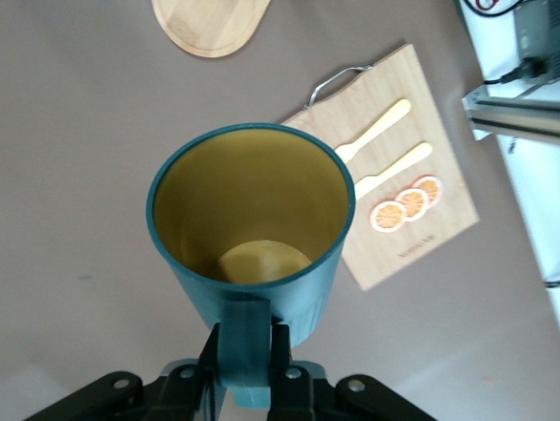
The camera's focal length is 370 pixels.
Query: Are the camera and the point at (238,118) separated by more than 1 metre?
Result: no
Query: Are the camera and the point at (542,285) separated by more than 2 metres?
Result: no
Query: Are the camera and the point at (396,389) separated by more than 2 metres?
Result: no
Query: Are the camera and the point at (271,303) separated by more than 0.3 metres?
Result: no
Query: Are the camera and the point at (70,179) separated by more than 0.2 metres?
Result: yes
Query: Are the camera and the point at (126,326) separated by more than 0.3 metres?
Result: yes
